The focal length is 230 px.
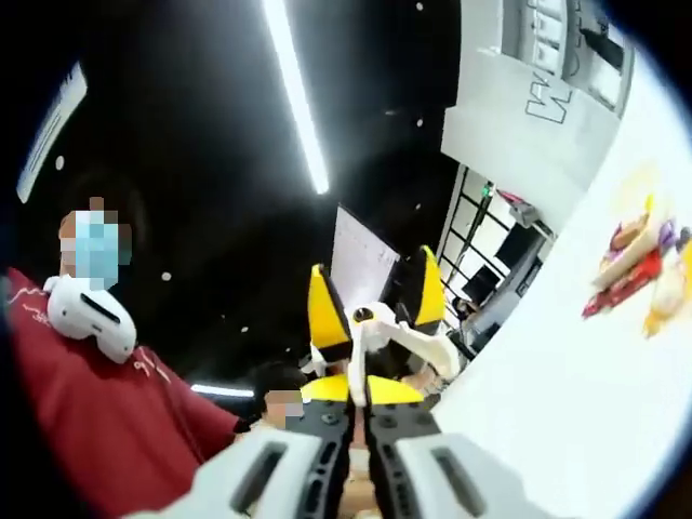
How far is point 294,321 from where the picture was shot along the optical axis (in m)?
3.254

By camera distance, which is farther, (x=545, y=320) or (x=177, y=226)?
(x=177, y=226)

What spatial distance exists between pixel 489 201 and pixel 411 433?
12.528 feet

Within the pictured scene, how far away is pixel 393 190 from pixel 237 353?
320.0cm

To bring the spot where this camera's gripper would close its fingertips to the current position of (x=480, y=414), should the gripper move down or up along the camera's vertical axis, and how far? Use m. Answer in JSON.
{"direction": "down", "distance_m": 0.145}

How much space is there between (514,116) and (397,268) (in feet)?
7.866

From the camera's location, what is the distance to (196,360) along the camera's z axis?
2458mm

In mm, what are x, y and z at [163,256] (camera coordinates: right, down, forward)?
(-1731, -135, 1466)

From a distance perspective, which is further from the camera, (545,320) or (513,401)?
(545,320)

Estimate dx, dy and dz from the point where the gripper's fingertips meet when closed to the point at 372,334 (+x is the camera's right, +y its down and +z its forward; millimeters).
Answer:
(2, 4, 81)

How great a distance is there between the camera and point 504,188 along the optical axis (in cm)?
216.5

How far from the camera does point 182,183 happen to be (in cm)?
124.0

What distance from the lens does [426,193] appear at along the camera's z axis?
3.178 metres

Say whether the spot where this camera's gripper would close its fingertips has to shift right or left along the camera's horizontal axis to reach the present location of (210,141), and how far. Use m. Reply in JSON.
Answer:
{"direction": "left", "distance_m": 1.086}

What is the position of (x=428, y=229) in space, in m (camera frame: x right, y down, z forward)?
(1.280, -0.764, 3.933)

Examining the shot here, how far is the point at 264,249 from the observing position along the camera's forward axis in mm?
2173

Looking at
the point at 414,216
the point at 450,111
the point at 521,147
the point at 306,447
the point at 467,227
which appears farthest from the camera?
the point at 467,227

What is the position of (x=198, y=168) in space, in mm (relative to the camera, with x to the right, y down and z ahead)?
(-1201, -781, 1260)

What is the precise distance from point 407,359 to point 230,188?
74.77 inches

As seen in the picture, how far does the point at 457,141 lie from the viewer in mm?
2389

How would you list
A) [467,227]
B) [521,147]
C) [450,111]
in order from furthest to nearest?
[467,227]
[450,111]
[521,147]

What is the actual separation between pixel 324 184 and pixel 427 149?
1635mm

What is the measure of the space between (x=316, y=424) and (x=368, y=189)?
2624 millimetres

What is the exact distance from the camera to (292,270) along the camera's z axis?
8.569ft

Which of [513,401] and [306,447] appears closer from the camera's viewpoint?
[306,447]

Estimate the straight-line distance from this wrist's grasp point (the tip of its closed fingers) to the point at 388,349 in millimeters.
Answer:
80

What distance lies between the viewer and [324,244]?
265.5 cm
